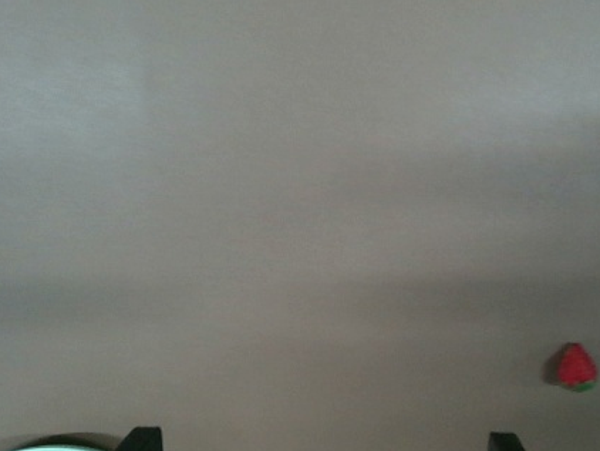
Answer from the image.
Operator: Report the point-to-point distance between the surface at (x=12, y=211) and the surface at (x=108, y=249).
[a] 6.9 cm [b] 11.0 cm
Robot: a
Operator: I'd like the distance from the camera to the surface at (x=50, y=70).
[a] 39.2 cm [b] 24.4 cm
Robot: a
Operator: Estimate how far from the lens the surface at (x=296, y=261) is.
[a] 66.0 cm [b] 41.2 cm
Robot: b
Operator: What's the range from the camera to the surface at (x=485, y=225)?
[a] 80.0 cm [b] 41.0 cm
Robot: b
